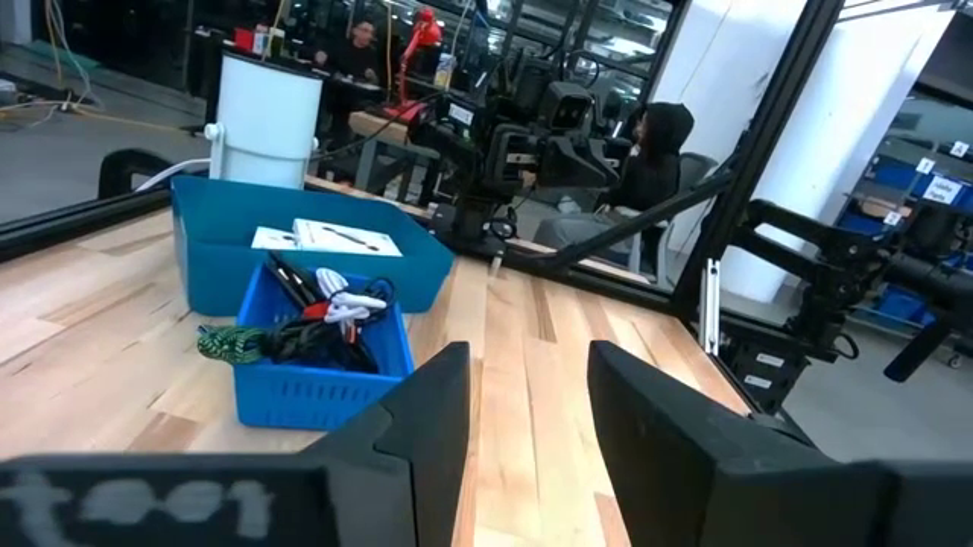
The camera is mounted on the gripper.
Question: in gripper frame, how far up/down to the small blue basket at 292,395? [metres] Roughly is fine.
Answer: down by 0.12 m

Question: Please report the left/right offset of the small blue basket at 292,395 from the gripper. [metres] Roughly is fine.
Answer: left by 0.13 m

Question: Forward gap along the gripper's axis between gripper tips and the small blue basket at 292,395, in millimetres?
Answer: 164 mm

